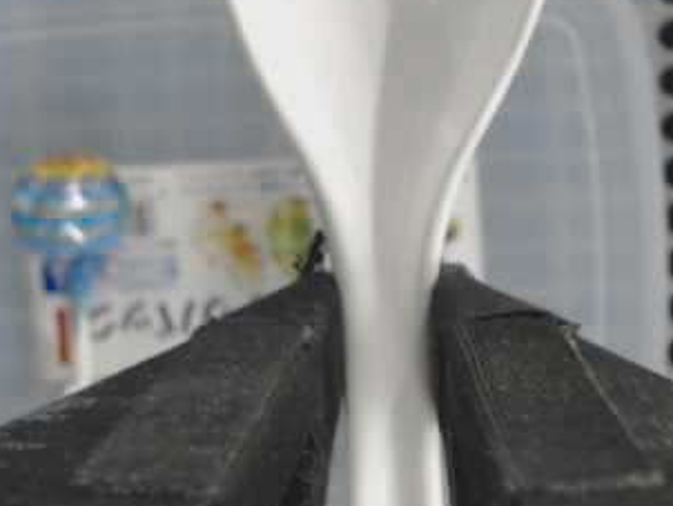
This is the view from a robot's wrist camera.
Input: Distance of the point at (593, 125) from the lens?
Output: 0.36 meters
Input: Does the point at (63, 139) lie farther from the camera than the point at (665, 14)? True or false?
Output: false
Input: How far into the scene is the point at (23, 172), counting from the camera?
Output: 0.36 meters
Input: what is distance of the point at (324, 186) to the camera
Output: 0.16 meters
